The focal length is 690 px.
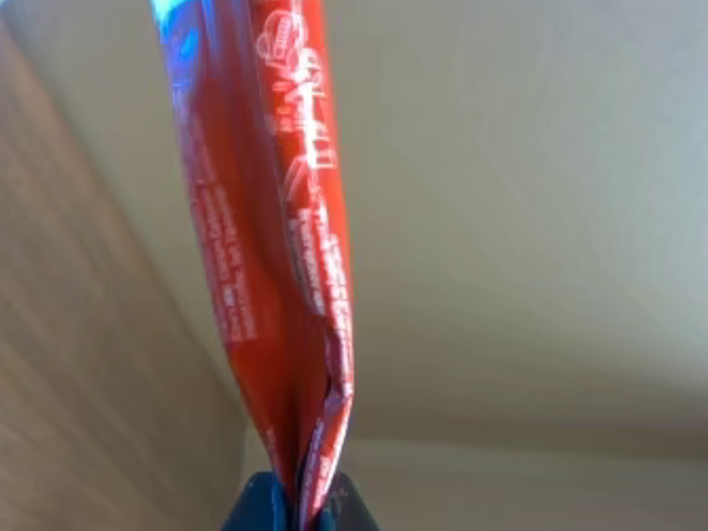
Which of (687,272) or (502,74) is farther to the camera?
(687,272)

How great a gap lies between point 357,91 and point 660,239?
198 millimetres

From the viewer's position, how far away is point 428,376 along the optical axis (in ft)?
1.956

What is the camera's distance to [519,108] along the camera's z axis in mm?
305

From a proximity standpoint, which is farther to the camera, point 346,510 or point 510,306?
point 510,306

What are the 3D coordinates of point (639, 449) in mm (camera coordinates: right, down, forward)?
(294, 191, 733)

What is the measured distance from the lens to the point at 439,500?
750 millimetres

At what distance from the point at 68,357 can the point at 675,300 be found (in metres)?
0.366

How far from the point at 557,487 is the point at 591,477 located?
39mm

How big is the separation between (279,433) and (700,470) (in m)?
0.800

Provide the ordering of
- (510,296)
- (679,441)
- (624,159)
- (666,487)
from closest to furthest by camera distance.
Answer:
(624,159), (510,296), (679,441), (666,487)

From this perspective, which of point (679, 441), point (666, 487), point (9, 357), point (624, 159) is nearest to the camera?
point (9, 357)

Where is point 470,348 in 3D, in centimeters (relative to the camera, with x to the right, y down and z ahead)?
(8.9, 6.4, 54.0)

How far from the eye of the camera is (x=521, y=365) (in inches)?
21.97

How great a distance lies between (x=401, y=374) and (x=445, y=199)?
0.262m

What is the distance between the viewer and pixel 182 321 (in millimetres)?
532

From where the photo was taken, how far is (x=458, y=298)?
468 millimetres

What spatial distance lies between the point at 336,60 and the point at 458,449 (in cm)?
57.5

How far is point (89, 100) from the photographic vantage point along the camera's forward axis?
0.316 m

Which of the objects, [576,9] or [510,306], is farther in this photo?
[510,306]

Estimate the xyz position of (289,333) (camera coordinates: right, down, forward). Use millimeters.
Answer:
(-8, 9, 85)

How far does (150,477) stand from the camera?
1.557 ft

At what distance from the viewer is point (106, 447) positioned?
39.4 cm
